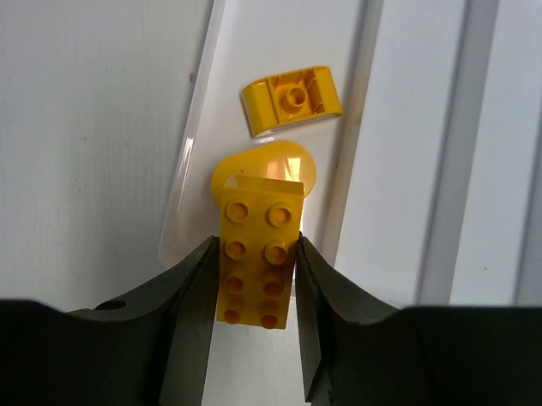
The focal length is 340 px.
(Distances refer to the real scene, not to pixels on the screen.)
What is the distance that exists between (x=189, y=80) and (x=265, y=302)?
158mm

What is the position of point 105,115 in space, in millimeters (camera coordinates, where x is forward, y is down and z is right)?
(219, -57, -108)

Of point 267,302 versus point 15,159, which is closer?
point 267,302

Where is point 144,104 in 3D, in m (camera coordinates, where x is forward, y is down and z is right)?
(0.222, -0.065, -0.084)

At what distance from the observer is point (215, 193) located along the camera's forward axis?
197 mm

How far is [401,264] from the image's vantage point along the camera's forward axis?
0.24m

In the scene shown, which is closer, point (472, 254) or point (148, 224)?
point (148, 224)

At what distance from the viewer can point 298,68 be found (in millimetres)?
236

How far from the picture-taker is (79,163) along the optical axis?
21.6cm

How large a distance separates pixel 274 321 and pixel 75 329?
0.11 meters

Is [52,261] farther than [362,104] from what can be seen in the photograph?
No

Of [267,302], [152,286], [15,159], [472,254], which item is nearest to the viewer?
[152,286]

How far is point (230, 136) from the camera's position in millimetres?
227

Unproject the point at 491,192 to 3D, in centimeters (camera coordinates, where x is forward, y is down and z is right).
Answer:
(25.3, -0.8, 16.9)

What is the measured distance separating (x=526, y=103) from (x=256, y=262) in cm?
26.0

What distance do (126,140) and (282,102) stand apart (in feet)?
0.34

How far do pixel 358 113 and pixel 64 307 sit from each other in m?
0.23

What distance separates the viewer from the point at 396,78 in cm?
24.6

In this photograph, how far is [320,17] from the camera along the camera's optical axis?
0.784ft

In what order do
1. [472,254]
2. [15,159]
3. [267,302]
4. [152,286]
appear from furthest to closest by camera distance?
[472,254], [15,159], [267,302], [152,286]

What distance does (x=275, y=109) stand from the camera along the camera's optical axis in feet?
0.69

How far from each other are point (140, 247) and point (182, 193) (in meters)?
0.04

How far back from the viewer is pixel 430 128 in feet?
0.81
